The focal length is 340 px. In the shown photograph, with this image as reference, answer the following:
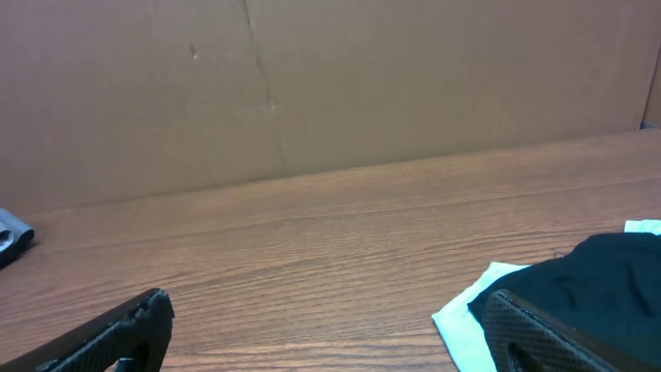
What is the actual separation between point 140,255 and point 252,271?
191mm

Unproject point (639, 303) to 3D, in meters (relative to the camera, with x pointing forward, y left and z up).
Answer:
(0.276, -0.259, -0.099)

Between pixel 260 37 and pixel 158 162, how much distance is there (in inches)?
12.06

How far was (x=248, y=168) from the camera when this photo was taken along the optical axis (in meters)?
0.648

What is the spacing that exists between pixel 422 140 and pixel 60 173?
70.0 cm

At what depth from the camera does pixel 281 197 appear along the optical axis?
580 millimetres

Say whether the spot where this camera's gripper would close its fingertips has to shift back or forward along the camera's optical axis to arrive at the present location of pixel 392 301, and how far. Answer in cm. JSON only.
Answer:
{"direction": "forward", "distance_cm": 23.9}

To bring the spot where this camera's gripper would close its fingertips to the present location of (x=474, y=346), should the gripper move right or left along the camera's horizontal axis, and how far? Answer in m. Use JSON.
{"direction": "right", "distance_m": 0.120}

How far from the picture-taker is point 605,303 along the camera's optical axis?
27.9cm

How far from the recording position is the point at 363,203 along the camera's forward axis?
0.518 m

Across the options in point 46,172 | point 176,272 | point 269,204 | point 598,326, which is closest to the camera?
point 598,326

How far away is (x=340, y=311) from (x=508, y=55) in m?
0.504

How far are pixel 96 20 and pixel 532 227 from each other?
0.694 meters

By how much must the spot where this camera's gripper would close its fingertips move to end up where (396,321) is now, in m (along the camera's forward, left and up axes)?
(0.217, -0.064, -0.093)

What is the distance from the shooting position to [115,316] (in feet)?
0.240

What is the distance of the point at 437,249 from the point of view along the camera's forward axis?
39.3 cm

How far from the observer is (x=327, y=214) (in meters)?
0.506

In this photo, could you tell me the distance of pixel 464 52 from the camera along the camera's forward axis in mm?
555

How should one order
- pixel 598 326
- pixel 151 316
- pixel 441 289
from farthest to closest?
1. pixel 441 289
2. pixel 598 326
3. pixel 151 316

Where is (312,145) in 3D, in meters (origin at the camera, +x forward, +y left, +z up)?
(0.629, 0.028, 0.074)

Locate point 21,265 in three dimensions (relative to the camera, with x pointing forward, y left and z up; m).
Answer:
(0.508, 0.469, -0.123)

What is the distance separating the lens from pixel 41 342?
1.169 ft

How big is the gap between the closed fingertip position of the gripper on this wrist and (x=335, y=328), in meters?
0.243

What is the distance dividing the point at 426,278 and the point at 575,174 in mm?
323

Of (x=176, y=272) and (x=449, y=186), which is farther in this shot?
(x=449, y=186)

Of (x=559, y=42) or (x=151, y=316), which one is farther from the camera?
(x=559, y=42)
